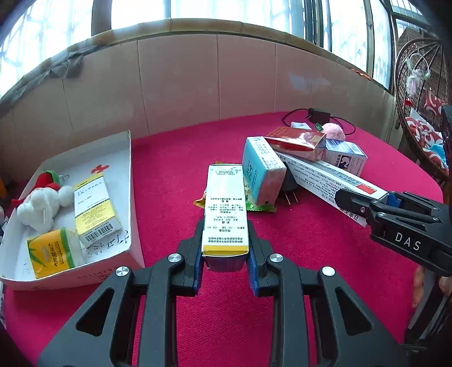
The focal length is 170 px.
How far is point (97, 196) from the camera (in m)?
0.183
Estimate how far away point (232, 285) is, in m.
0.134
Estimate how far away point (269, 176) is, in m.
0.170
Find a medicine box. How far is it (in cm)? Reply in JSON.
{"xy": [264, 171], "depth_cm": 16.7}
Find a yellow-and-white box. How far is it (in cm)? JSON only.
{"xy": [96, 218], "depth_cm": 15.6}
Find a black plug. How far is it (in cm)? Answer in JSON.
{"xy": [289, 185], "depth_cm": 20.5}
